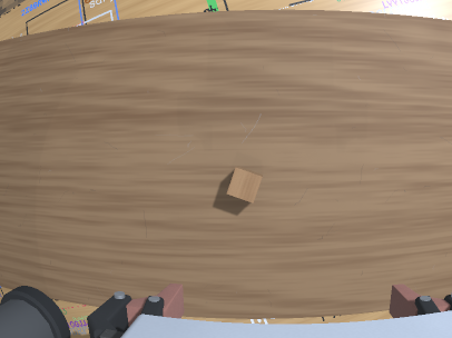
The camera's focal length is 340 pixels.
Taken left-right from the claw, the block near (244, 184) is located 3 centimeters to the left.
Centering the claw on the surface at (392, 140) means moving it 10 centimeters to the right and 8 centimeters up.
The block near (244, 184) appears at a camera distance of 26 centimeters.
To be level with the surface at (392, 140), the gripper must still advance 14 centimeters.
